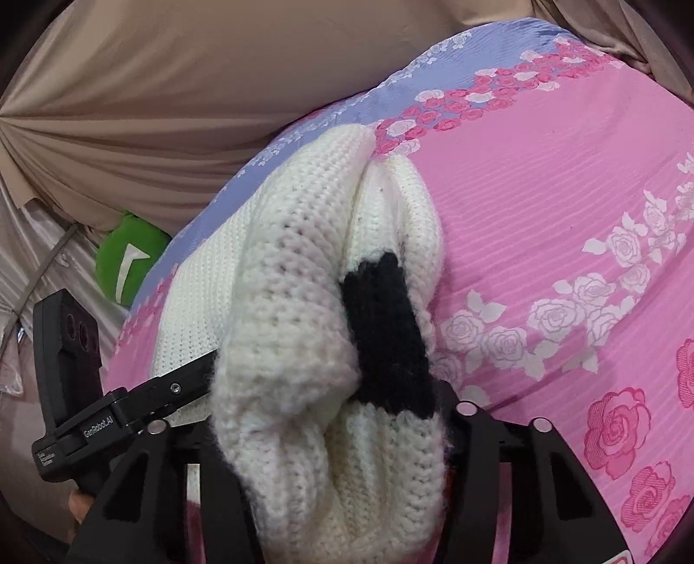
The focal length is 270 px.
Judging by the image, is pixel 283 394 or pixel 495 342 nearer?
pixel 283 394

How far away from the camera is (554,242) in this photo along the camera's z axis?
0.111 meters

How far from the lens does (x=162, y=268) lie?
1.861ft

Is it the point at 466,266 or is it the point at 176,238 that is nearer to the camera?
the point at 466,266

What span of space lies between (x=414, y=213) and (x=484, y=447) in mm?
113

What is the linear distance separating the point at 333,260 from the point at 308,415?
1.89 inches

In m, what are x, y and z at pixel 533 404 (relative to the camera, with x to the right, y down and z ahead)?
(0.077, 0.047, 0.085)

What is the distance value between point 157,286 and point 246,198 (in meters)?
0.348

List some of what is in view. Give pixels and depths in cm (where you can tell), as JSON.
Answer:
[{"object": "beige curtain", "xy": [173, 86]}, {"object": "green cushion", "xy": [130, 260], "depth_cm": 68.3}]

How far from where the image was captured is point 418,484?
0.063 m

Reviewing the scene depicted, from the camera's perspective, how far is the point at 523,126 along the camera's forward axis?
161 mm

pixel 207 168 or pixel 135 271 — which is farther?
pixel 135 271

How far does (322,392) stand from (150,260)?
3.069 ft

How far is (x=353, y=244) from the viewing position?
0.300 ft

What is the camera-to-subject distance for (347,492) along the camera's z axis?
77mm

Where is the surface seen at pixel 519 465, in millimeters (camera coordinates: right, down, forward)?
(56, 57, 60)

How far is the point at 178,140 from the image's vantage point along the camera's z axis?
0.478 m

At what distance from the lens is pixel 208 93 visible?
0.385 metres
